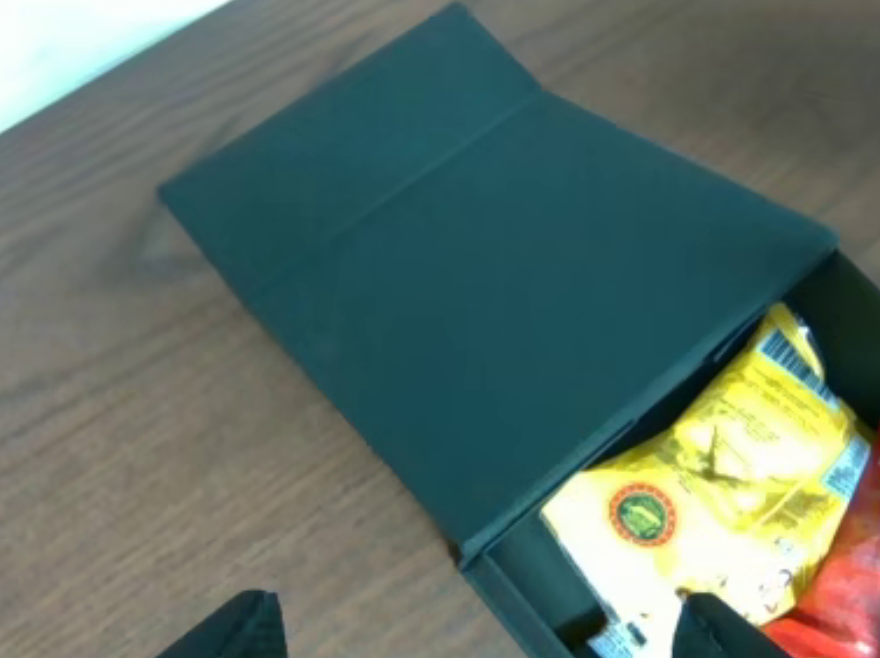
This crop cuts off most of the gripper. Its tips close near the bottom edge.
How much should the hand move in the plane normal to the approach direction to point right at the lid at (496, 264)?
Right by 0.4 inches; down by 1.5 inches.
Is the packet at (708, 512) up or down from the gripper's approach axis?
Down.
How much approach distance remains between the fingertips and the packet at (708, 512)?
6.9 inches.
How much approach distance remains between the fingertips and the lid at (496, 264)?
9.9 inches.
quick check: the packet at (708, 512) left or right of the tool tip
Right.
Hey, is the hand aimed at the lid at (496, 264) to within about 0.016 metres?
No.
